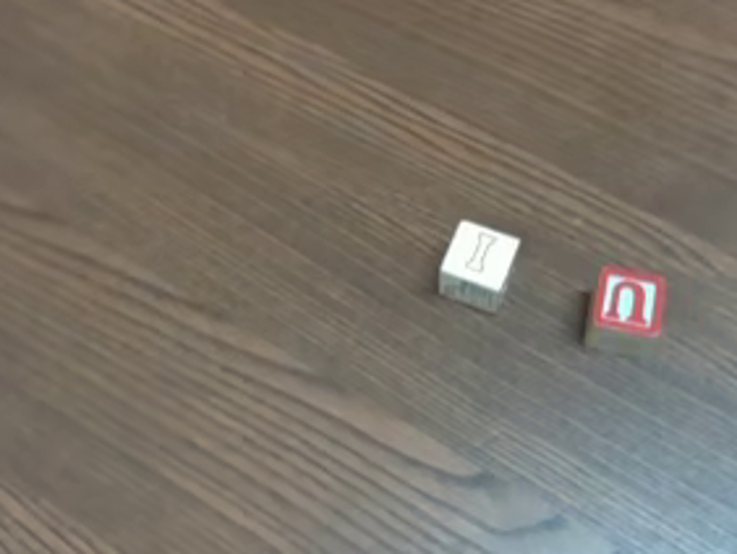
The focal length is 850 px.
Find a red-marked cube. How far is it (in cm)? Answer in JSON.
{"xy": [628, 299], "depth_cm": 38.9}
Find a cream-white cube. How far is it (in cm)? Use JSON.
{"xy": [482, 249], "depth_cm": 40.1}
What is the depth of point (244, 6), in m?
0.497
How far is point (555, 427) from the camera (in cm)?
40.0
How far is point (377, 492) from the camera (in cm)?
39.1
